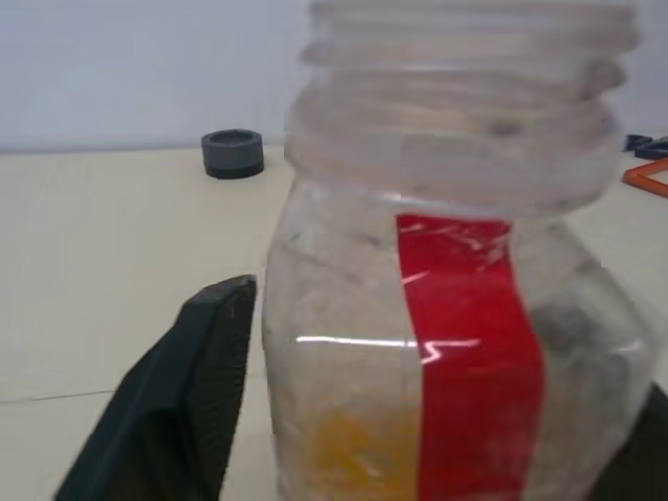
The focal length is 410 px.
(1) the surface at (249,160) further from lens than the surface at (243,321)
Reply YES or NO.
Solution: YES
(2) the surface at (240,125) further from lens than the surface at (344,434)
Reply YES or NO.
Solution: YES
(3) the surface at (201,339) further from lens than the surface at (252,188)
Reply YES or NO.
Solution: NO
